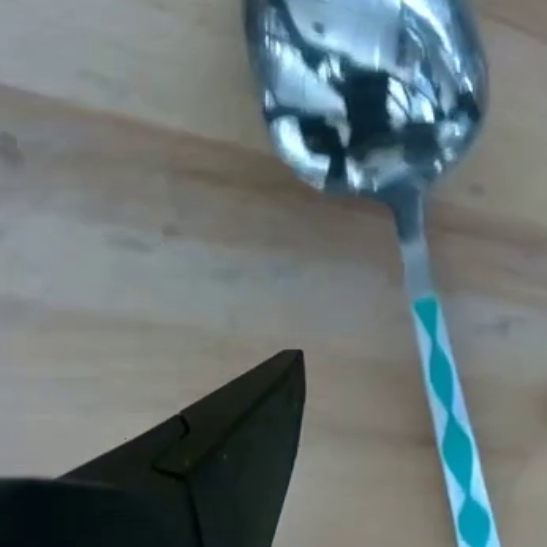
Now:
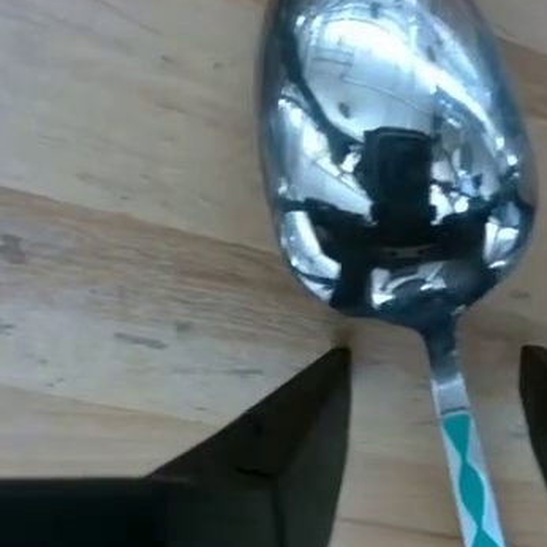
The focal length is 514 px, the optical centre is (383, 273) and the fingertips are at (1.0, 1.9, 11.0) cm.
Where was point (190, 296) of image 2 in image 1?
[178, 197]
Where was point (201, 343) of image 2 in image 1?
[187, 246]
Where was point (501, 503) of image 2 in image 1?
[470, 399]
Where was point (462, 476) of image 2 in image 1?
[432, 362]
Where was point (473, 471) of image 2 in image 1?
[442, 356]
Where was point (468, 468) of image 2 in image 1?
[438, 351]
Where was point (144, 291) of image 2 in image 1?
[134, 193]
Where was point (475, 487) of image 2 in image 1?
[445, 373]
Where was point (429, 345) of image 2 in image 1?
[397, 218]
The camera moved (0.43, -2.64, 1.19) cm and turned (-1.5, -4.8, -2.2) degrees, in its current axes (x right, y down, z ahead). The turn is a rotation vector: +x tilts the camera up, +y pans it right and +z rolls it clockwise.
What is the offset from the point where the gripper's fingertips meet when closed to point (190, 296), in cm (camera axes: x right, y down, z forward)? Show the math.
In image 1: (178, 197)
Lens distortion: small
With the camera's turn undone = (178, 197) rotated by (1.5, 4.8, 2.2) degrees = (229, 179)
Parallax in y = 179 - 296 = -117 px
Pixels from centre = 179 - 273 = -94 px
Depth = (focal length * move down - pixels from centre * move ahead) / parallax = (514 * (-2.64) - (-94) * 1.19) / (-117) = (-1356.96 - (-111.86)) / (-117) = -1245.1 / (-117) = 10.6 cm
Right of the camera = (x - centre x) * depth / focal length = (190 - 383) * 10.6 / 514 = -4.0 cm
Down from the camera = (y - centre y) * depth / focal length = (296 - 273) * 10.6 / 514 = 0.5 cm
Offset = (right, down, depth) - fingertips = (-4.0, 0.5, 10.6) - (1.0, 1.9, 11.0) = (-5.0, -1.4, -0.4) cm
Would closing now pinch that exact spot? no
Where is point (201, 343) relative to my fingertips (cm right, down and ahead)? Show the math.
In image 1: (187, 246)
Lens distortion: small
With the camera's turn undone = (187, 246) rotated by (1.5, 4.8, 2.2) degrees = (236, 227)
Parallax in y = 227 - 343 = -116 px
Pixels from centre = 227 - 273 = -46 px
Depth = (focal length * move down - pixels from centre * move ahead) / parallax = (514 * (-2.64) - (-46) * 1.19) / (-116) = (-1356.96 - (-54.74)) / (-116) = -1302.22 / (-116) = 11.2 cm
Right of the camera = (x - centre x) * depth / focal length = (201 - 383) * 11.2 / 514 = -4.0 cm
Down from the camera = (y - centre y) * depth / focal length = (343 - 273) * 11.2 / 514 = 1.5 cm
Offset = (right, down, depth) - fingertips = (-4.0, 1.5, 11.2) - (1.0, 1.9, 11.0) = (-5.0, -0.4, 0.2) cm
Would closing now pinch that exact spot? no
